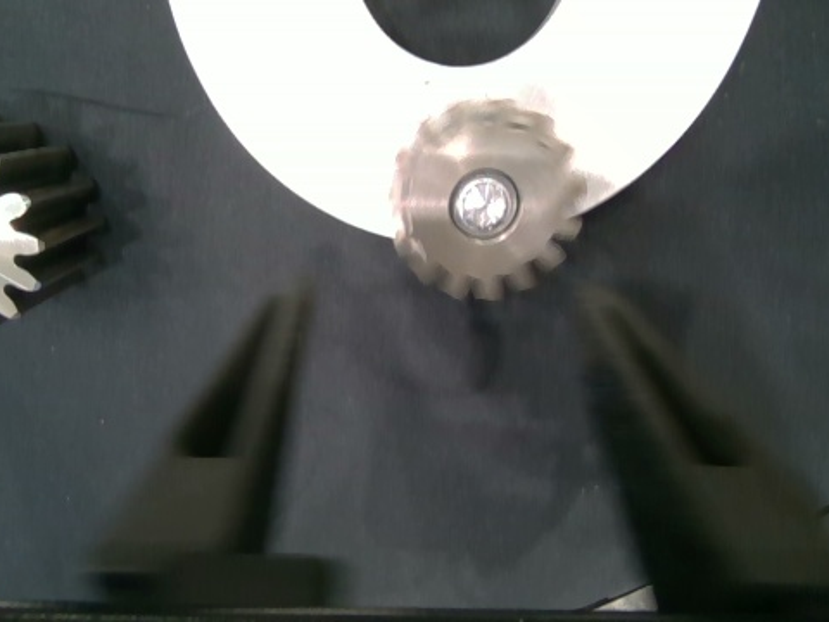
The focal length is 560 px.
If this image were projected onto a thin screen and watched from behind the screen, would the smaller gear at (486, 187) appear to the right or left of the white disc at (325, 97)?
Options: left | right
left
Suppose the white disc at (325, 97) is moved to where the smaller gear at (486, 187) now sits. Which way does it go in the image, left or right?
Options: left | right
right
